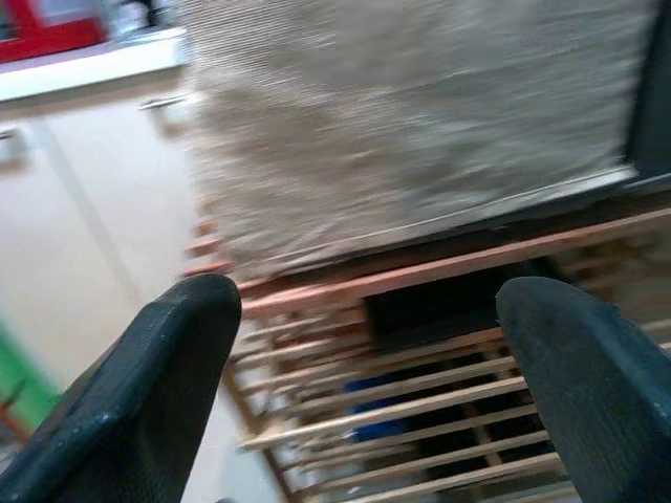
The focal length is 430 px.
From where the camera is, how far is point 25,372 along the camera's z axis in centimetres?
97.5

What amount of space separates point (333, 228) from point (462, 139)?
118 millimetres

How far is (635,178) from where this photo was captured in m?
0.349

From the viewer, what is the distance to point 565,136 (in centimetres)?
31.6

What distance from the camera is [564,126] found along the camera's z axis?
0.311 meters

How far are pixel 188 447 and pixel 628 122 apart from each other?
0.369 meters

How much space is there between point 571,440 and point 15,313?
1.141m

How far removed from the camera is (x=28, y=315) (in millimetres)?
934

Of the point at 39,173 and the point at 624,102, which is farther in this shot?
the point at 39,173

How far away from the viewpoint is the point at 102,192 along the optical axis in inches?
31.89

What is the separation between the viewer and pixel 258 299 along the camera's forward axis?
36.9 cm

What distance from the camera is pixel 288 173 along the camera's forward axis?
0.316 m

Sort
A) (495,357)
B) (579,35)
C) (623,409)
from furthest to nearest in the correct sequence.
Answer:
(495,357) > (579,35) > (623,409)

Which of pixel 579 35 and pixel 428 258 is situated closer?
pixel 579 35

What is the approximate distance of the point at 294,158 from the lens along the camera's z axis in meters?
0.309

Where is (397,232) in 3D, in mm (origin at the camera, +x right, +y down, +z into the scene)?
(48, -16, 351)

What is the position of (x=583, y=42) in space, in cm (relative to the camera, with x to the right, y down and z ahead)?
(16.1, -13.7, 27.8)

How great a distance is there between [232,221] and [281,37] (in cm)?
14.1

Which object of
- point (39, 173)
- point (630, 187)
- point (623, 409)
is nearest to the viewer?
point (623, 409)

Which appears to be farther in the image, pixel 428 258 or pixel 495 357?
pixel 495 357

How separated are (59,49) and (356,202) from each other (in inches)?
30.86

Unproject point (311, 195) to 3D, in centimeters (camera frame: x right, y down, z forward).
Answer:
(-2.1, -4.2, 32.6)

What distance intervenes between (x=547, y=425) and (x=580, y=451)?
0.037 ft
